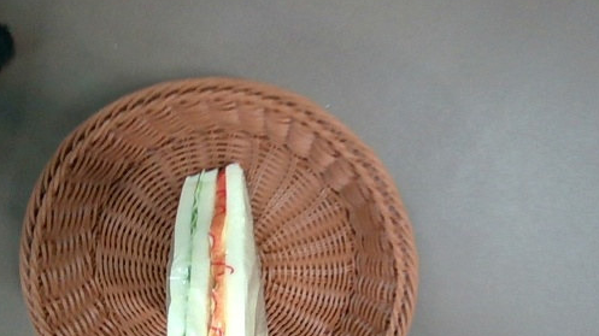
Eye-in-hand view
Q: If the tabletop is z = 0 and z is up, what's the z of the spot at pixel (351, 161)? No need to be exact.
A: approximately 57 millimetres
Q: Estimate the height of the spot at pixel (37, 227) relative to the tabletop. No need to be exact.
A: approximately 56 millimetres
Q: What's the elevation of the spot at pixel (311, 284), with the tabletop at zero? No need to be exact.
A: approximately 16 millimetres
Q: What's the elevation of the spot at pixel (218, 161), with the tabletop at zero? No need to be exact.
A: approximately 15 millimetres
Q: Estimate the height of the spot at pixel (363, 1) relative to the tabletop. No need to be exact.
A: approximately 0 millimetres
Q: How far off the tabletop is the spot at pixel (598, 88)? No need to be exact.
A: approximately 0 millimetres
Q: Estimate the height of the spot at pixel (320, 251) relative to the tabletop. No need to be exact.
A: approximately 17 millimetres
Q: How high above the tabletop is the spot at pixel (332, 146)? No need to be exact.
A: approximately 54 millimetres
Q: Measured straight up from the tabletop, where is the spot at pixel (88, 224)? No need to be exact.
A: approximately 18 millimetres
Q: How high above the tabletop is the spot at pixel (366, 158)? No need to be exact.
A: approximately 55 millimetres
